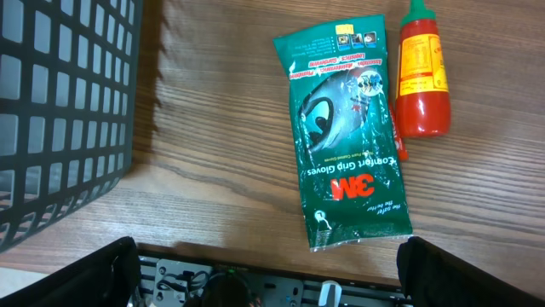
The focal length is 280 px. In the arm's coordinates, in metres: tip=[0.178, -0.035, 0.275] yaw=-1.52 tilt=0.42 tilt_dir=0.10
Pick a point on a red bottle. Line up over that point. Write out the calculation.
Red bottle: at (422, 101)
Going straight down, the gripper lands at: (276, 169)
Offset right in the picture ≈ 0.171 m
Offset up in the picture ≈ 0.088 m
Picture right, in the arm's axes = (cos(yaw), sin(yaw)) = (cos(-1.52), sin(-1.52)) = (0.051, -0.999)
Picture up, in the arm's axes = (-sin(yaw), cos(yaw)) = (0.999, 0.051)
Move = offset right × picture right + offset up × picture up = 0.171 × (0.051, -0.999) + 0.088 × (0.999, 0.051) = (0.097, -0.166) m
Goal = tip + move = (0.178, -0.035) + (0.097, -0.166) = (0.275, -0.201) m
Length of the move = √(0.097² + (-0.166)²) = 0.192 m
Already lined up (within 0.02 m)? 0.192 ≥ 0.02, so no
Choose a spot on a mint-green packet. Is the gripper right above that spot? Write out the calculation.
Mint-green packet: at (332, 55)
Going straight down, the gripper lands at: (276, 169)
Offset right in the picture ≈ 0.067 m
Offset up in the picture ≈ 0.147 m
Picture right, in the arm's axes = (cos(yaw), sin(yaw)) = (cos(-1.52), sin(-1.52)) = (0.051, -0.999)
Picture up, in the arm's axes = (-sin(yaw), cos(yaw)) = (0.999, 0.051)
Move = offset right × picture right + offset up × picture up = 0.067 × (0.051, -0.999) + 0.147 × (0.999, 0.051) = (0.150, -0.059) m
Goal = tip + move = (0.178, -0.035) + (0.150, -0.059) = (0.328, -0.094) m
Length of the move = √(0.150² + (-0.059)²) = 0.161 m
Lined up (within 0.02 m)? 0.161 ≥ 0.02, so no
